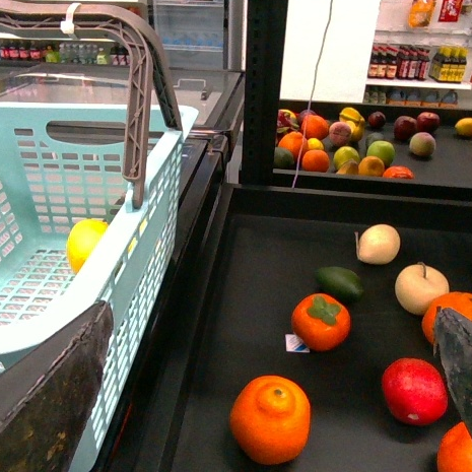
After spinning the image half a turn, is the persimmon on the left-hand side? yes
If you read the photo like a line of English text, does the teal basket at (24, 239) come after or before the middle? before
